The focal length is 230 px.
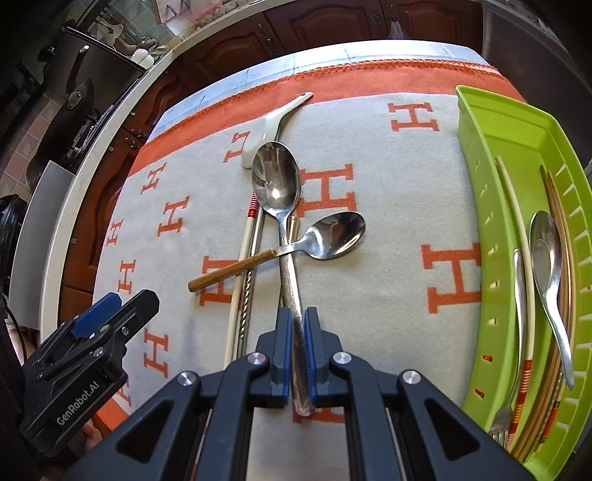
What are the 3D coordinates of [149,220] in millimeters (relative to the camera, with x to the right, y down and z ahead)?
(-190, -44, 246)

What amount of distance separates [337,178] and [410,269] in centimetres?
8.7

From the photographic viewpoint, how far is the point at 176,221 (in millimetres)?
221

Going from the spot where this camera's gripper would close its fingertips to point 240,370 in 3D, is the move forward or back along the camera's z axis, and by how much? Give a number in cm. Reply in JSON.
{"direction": "back", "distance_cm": 5.7}

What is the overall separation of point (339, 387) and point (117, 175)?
0.60m

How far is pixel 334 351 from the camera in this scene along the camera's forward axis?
0.09 metres

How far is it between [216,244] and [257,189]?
0.06m

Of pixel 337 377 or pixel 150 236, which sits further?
pixel 150 236

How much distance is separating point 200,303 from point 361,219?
14.4 centimetres

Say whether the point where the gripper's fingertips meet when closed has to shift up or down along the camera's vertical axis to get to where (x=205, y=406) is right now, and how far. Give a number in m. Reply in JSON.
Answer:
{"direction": "down", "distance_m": 0.018}

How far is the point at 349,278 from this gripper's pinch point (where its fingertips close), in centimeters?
4.1

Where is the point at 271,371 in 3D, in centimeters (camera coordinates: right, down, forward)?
(-0.9, 4.3, 7.6)

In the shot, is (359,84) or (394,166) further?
(359,84)

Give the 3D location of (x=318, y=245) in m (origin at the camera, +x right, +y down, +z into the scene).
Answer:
(0.014, -0.007, 0.151)

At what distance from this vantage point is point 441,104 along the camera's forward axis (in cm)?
15.5

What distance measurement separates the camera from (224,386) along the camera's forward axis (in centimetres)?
6.4

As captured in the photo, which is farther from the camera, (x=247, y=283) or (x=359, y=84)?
(x=359, y=84)

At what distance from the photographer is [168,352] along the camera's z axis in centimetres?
17.5

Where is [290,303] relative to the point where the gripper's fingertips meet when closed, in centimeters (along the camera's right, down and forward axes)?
(-0.5, -0.5, 1.7)

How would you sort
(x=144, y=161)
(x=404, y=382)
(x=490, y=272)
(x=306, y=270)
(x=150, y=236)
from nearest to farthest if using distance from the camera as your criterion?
(x=404, y=382)
(x=490, y=272)
(x=306, y=270)
(x=150, y=236)
(x=144, y=161)

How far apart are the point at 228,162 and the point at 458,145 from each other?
0.735ft

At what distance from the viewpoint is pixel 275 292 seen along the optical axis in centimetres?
15.7

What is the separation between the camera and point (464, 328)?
0.11 meters

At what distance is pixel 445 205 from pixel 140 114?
2.339 feet

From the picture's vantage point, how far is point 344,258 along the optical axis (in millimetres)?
148

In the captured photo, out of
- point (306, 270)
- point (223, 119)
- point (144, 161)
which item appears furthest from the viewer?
point (144, 161)

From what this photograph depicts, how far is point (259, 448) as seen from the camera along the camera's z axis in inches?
4.83
